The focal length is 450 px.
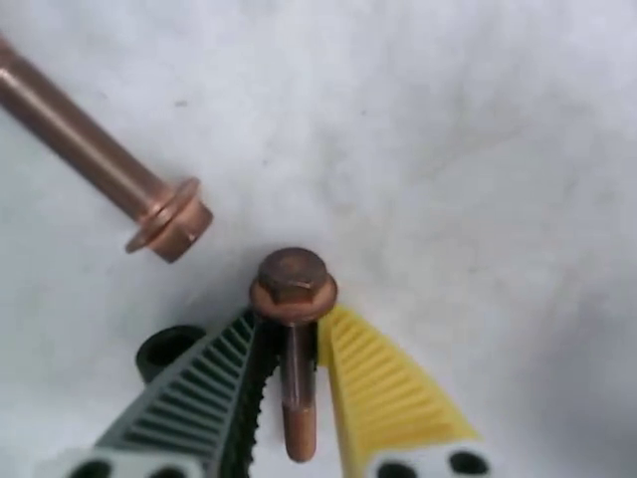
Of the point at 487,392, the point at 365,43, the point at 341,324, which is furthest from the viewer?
the point at 487,392

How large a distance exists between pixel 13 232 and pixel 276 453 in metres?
0.099

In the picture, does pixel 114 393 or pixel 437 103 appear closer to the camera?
pixel 437 103

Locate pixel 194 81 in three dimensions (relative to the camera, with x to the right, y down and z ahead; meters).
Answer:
(-0.024, -0.030, 0.085)

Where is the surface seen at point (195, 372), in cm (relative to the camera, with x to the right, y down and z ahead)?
(-2.6, 2.8, 9.4)

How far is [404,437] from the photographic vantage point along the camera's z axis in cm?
8.0

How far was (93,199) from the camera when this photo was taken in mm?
97

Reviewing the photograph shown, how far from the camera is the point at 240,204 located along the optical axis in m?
0.099

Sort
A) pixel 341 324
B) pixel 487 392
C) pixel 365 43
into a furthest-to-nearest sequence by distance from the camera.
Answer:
pixel 487 392 > pixel 341 324 > pixel 365 43

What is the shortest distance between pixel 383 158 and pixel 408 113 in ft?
0.034

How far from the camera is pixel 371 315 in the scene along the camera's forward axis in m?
0.116

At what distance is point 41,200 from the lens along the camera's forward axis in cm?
9.7

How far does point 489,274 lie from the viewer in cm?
11.0

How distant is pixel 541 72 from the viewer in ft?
0.284

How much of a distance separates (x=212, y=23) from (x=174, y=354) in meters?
0.077

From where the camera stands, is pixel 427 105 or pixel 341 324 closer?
pixel 427 105

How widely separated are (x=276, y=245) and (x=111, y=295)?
4.3 centimetres

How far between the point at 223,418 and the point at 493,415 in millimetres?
90

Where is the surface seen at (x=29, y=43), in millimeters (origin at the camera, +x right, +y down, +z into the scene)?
(-52, -35, 80)

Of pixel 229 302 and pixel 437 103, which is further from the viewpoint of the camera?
pixel 229 302

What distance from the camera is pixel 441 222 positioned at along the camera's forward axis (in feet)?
0.336

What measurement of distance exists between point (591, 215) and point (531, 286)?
2.2 centimetres

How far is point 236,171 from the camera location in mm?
95
